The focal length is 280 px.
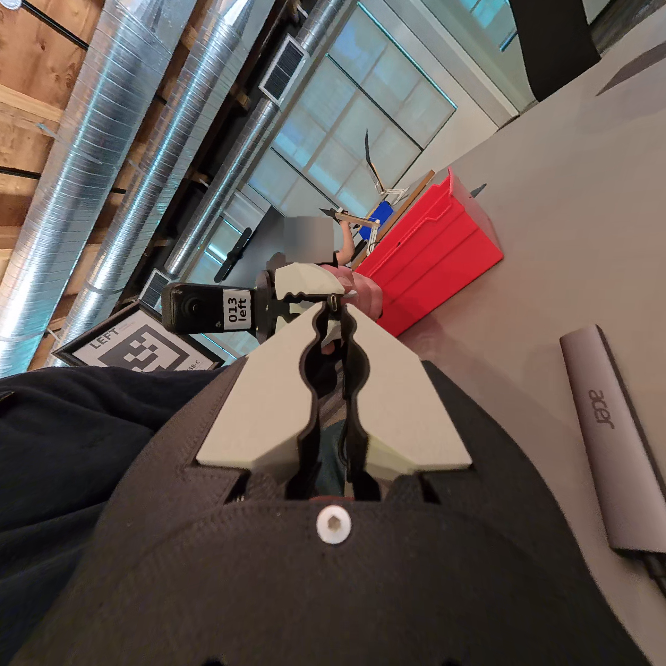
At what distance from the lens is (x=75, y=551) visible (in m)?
0.230

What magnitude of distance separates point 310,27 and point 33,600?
17.179ft

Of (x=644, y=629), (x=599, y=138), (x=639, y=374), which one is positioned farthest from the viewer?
(x=599, y=138)

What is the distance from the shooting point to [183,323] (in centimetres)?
23.8

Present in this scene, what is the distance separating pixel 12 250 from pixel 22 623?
12.897 ft

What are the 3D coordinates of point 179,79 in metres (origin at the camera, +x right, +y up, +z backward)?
(-1.446, 2.389, -2.638)

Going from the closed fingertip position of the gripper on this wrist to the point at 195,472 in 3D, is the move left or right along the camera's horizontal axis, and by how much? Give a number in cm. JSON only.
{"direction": "left", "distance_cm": 3.1}

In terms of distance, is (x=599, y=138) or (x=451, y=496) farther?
(x=599, y=138)

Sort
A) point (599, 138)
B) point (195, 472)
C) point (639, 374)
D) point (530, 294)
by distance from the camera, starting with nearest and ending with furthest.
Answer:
point (195, 472) < point (639, 374) < point (530, 294) < point (599, 138)

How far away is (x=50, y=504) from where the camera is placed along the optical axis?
256 millimetres

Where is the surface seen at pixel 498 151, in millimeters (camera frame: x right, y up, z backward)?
(431, 474, -728)

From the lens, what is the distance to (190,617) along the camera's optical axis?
4.0cm

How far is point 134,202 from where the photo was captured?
303.1cm

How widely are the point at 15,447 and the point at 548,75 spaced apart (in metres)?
1.610

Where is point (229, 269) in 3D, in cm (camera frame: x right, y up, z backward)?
(-148.2, 90.9, -401.2)

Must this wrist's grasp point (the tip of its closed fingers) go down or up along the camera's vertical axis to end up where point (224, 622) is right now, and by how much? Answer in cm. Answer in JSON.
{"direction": "down", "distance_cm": 5.5}

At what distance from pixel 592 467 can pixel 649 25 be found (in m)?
0.727

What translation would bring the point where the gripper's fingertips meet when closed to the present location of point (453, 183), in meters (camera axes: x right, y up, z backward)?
(0.149, 0.170, -0.193)

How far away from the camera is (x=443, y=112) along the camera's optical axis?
438.4 cm

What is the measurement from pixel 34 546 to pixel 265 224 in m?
3.911

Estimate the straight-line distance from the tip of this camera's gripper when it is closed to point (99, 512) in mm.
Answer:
306

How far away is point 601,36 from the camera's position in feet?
10.656

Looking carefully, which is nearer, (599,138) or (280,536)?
(280,536)

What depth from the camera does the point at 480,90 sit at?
4.058 metres

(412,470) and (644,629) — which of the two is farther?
(644,629)

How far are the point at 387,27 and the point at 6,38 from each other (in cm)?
444.1

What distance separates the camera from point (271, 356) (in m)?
0.096
